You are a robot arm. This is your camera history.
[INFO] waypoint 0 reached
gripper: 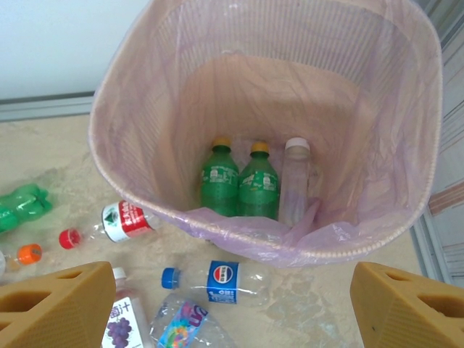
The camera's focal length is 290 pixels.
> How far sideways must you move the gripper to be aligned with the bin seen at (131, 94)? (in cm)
9.0 centimetres to the left.
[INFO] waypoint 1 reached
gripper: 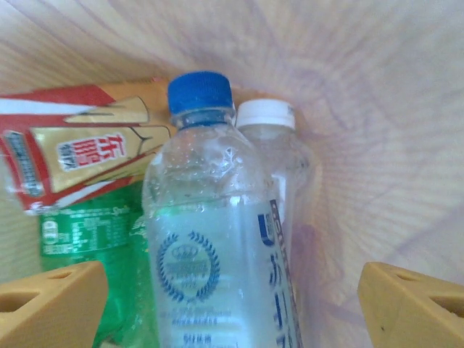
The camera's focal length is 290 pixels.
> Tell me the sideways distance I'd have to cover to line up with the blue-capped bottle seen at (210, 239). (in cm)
0.9 centimetres to the left.
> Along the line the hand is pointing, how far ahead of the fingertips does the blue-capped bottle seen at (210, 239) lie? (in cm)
Approx. 1.9 centimetres.
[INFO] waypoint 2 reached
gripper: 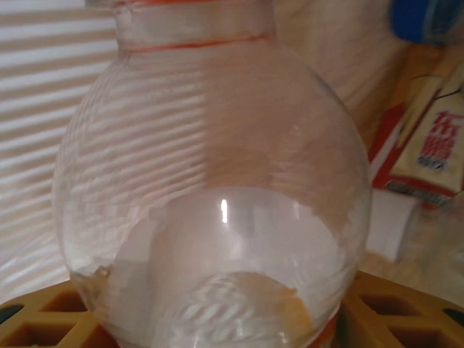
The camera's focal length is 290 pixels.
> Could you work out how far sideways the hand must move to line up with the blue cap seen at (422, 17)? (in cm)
7.9 centimetres to the right.
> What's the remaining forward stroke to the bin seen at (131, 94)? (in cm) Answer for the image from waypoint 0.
Approx. 18.6 centimetres.
